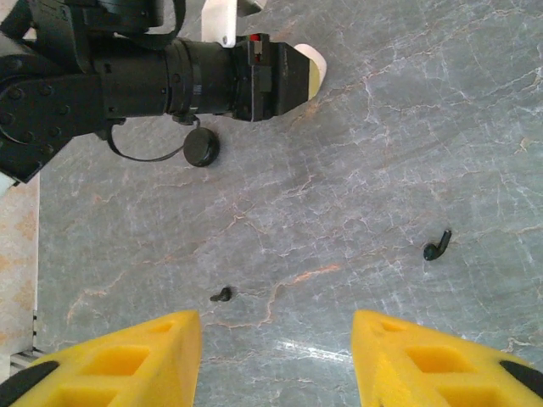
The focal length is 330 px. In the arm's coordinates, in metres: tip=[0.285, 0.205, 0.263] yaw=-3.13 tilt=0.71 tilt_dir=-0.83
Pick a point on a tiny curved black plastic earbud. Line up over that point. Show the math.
Tiny curved black plastic earbud: at (433, 252)
Where the gripper would land: (408, 251)
Offset right in the picture ≈ 0.022 m
Offset up in the picture ≈ 0.002 m
Picture right, in the arm's axes = (cos(yaw), sin(yaw)) = (cos(-3.13), sin(-3.13)) = (-1.000, -0.012)
Picture up, in the arm's axes = (-sin(yaw), cos(yaw)) = (0.012, -1.000)
Move = offset right × picture right + offset up × picture up = 0.022 × (-1.000, -0.012) + 0.002 × (0.012, -1.000) = (-0.022, -0.002) m
Target = tip + move = (0.285, 0.205) + (-0.022, -0.002) = (0.263, 0.203) m
Length of the move = √((-0.022)² + (-0.002)²) = 0.022 m
Lined up before moving (within 0.02 m)? 0.022 ≥ 0.02, so no
